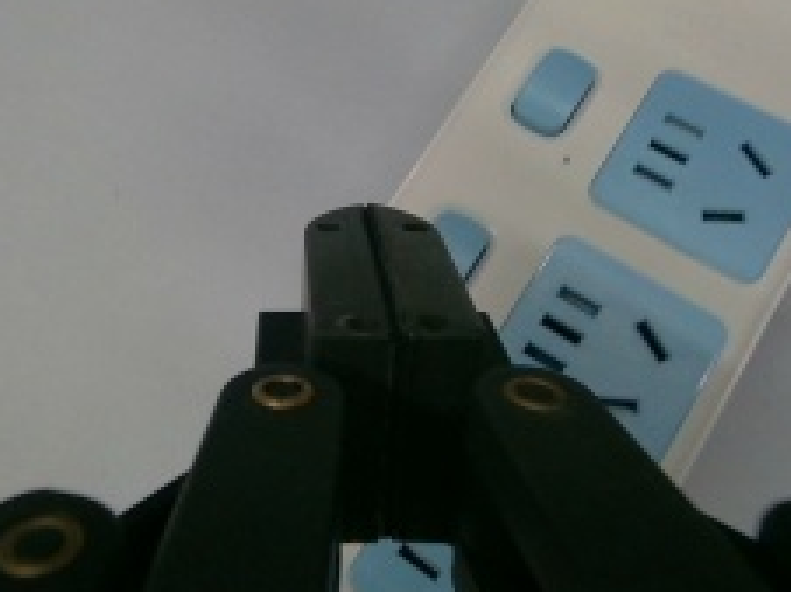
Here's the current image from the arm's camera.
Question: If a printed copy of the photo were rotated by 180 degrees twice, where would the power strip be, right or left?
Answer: right

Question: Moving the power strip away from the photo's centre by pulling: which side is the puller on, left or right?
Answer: right

